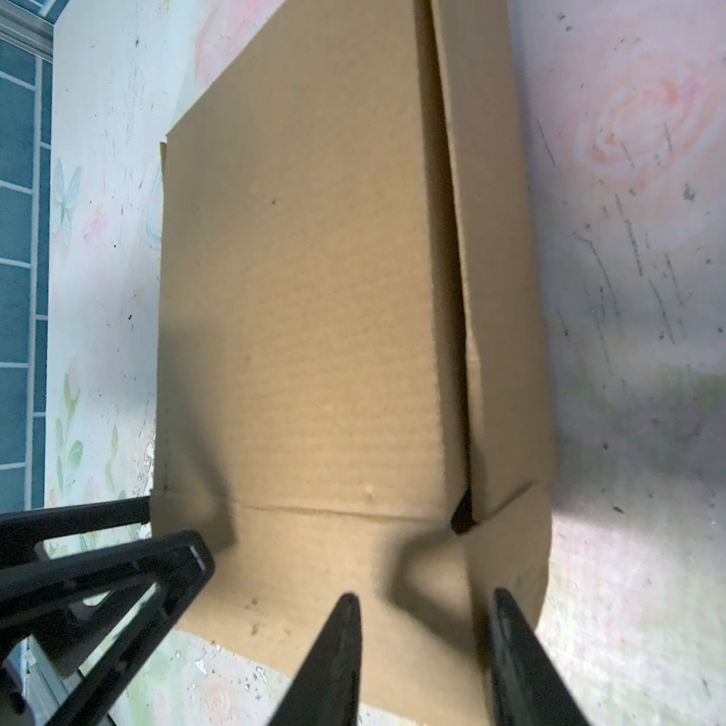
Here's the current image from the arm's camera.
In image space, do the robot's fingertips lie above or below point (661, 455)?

Below

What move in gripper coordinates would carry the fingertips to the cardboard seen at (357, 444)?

1.5 centimetres to the left; 2.5 centimetres up; 2.8 centimetres forward

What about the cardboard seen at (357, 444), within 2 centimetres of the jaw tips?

No

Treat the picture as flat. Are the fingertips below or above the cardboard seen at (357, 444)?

Below

